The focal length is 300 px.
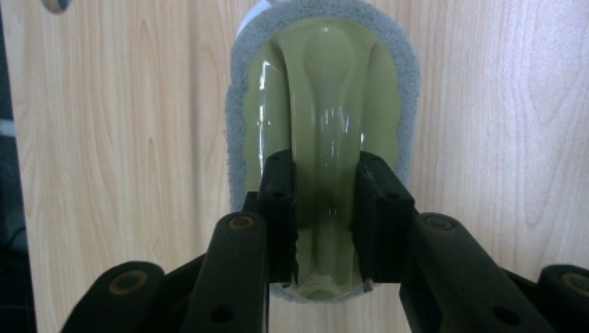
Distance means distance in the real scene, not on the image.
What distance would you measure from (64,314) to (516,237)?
1.462 ft

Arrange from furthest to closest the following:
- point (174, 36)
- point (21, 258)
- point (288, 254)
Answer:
point (21, 258), point (174, 36), point (288, 254)

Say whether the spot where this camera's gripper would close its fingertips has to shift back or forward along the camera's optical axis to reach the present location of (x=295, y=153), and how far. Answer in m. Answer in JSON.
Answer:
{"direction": "back", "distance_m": 0.017}

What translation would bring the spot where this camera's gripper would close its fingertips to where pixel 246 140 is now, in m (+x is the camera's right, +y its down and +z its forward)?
(-0.029, -0.018, 0.006)

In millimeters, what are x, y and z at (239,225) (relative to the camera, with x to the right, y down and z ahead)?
(-13, 14, 74)

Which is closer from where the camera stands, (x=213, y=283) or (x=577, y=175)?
(x=213, y=283)

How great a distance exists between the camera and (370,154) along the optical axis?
0.103 m

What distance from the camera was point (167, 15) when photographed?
9.57 inches

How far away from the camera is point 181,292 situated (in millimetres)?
65

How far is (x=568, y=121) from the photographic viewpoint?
0.164 metres

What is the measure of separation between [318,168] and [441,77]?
132 mm

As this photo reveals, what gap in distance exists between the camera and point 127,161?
0.277 m

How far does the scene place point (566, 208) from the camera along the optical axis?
0.555 ft

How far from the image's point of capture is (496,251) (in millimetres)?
184

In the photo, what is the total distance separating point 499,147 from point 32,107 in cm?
42.2

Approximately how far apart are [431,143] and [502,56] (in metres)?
0.061

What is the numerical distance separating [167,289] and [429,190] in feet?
0.570

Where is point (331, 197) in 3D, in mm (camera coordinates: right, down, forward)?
(12, 10, 96)

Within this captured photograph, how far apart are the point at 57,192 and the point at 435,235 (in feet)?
1.238

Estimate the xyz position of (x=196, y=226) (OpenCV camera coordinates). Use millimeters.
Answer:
(-84, 52, 259)

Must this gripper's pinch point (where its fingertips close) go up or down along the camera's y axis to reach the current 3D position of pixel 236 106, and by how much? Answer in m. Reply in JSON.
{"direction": "up", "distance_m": 0.031}

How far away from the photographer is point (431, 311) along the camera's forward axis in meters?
0.062

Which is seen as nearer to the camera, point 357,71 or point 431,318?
point 431,318

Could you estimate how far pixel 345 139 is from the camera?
0.310 feet

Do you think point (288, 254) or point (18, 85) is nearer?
point (288, 254)

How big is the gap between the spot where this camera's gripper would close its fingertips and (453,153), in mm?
116

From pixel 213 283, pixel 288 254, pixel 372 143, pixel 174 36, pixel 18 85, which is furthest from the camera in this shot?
pixel 18 85
